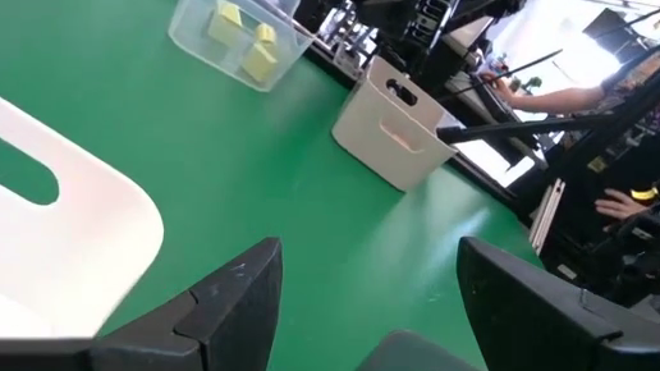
Order the point at (455,229) and the point at (256,256) by distance to the camera: which is closest?
=> point at (256,256)
Which is at a greater distance from the camera, the point at (464,301) or the point at (487,133)?
=> point at (487,133)
What depth does the camera see the point at (358,97) at (mm)?
=> 463
